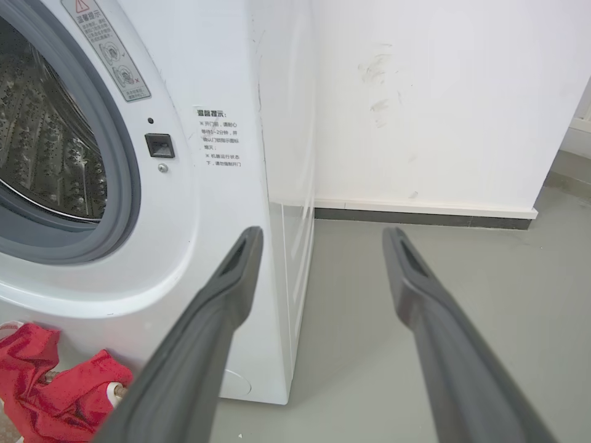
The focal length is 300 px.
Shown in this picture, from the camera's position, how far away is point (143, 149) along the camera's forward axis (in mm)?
290

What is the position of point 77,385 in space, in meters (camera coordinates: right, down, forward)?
(-0.305, 0.230, 0.436)

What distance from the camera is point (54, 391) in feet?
1.43

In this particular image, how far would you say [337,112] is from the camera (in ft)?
2.67

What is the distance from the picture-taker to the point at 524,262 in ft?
2.61

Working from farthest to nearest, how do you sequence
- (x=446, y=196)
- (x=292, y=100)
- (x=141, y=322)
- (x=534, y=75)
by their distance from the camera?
1. (x=446, y=196)
2. (x=534, y=75)
3. (x=141, y=322)
4. (x=292, y=100)

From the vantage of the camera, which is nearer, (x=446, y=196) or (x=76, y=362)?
(x=76, y=362)

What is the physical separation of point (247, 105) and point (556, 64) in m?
0.82

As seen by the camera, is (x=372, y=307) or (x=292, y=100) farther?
(x=372, y=307)

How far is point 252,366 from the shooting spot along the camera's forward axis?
45.6cm

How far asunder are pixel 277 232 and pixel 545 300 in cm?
74.3

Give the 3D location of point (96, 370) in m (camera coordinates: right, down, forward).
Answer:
(-0.288, 0.216, 0.452)

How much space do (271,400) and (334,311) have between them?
25.1cm

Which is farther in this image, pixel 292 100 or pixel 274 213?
pixel 292 100

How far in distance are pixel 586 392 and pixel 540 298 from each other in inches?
9.28

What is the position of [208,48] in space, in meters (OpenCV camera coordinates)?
(-0.060, -0.120, 0.212)

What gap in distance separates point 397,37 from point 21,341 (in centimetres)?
90.6

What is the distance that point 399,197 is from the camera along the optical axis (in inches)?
36.43

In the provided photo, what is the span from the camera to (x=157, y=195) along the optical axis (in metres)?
0.32

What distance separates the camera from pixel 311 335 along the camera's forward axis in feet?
2.19

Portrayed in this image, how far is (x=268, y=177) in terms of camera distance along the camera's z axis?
273 millimetres

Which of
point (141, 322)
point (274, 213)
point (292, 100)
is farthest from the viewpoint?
point (141, 322)

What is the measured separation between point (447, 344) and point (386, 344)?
24.80 inches
